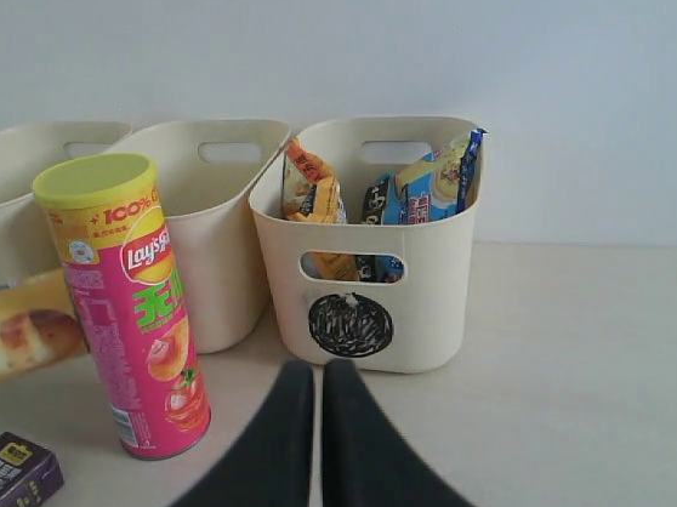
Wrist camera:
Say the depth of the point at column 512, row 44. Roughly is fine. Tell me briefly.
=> From the lens, the point at column 512, row 44 is about 56cm away.
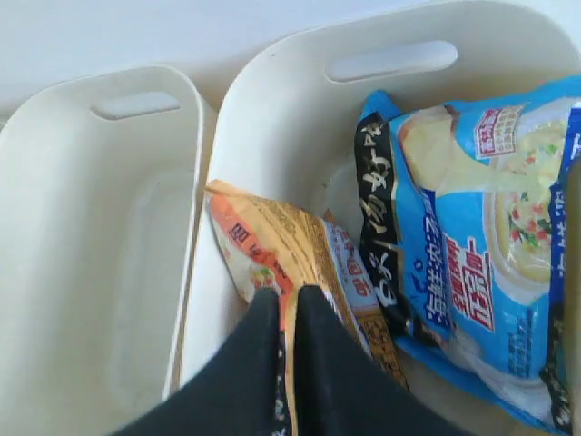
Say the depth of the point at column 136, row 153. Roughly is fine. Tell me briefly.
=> From the lens, the point at column 136, row 153 is about 38cm away.
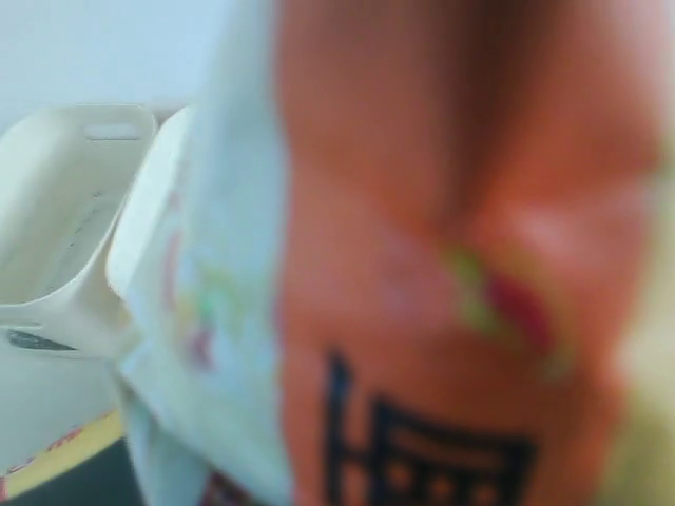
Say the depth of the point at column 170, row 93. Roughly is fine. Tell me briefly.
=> From the lens, the point at column 170, row 93 is about 57cm away.
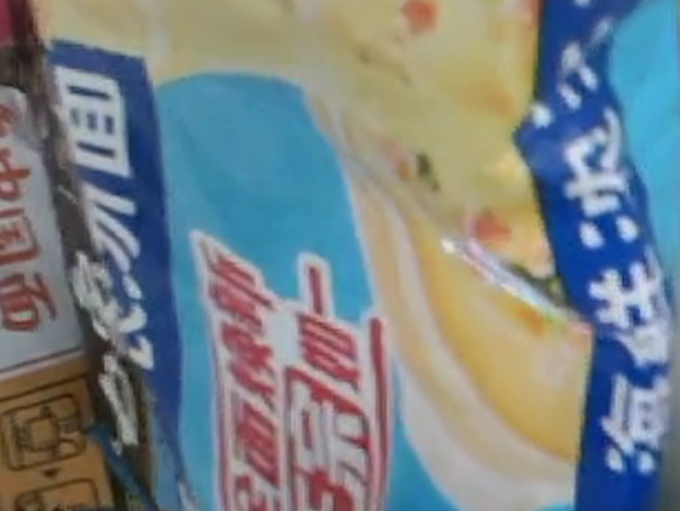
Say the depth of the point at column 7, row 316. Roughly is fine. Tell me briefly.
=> From the lens, the point at column 7, row 316 is about 26cm away.
